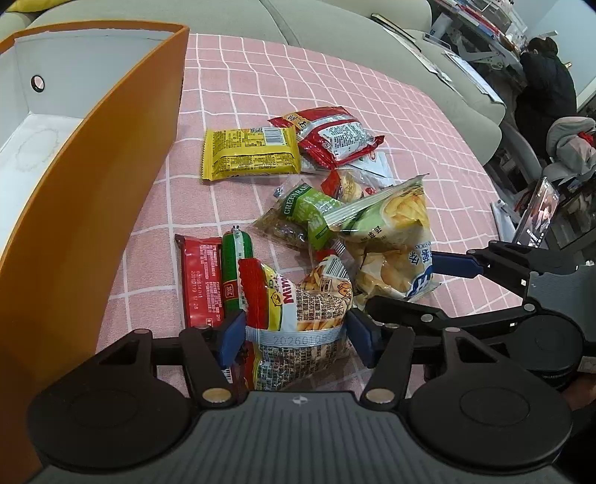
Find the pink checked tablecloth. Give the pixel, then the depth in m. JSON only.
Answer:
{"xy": [373, 93], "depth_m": 0.426}

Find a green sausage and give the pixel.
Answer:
(234, 268)

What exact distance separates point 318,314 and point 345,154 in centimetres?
18.7

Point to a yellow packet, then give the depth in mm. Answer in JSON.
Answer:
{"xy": [249, 152], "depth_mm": 227}

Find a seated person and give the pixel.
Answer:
(544, 86)

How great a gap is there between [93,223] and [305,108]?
289 millimetres

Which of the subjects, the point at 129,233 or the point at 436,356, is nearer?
the point at 436,356

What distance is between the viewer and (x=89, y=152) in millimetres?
87

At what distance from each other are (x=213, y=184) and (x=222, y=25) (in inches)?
16.30

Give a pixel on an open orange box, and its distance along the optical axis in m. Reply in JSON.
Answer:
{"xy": [112, 156], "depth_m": 0.111}

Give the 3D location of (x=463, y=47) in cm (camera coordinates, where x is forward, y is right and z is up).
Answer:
(103.6, 91.9, 112.9)

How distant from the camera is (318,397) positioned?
60 millimetres

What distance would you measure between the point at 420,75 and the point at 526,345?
0.811 meters

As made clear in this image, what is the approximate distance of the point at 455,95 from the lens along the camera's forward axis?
726mm

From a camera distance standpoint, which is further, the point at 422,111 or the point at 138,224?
the point at 422,111

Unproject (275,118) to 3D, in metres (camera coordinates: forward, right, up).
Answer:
(0.268, -0.025, 0.136)

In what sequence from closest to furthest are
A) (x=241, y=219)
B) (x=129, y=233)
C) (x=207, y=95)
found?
(x=129, y=233) → (x=241, y=219) → (x=207, y=95)

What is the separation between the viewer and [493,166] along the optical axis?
1407 mm

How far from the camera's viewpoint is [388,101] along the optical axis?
1.418ft

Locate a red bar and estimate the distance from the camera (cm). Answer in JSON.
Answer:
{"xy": [201, 279], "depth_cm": 17.0}

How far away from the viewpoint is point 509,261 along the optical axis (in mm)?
157

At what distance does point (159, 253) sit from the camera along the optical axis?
17.8 cm

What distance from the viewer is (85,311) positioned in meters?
0.114
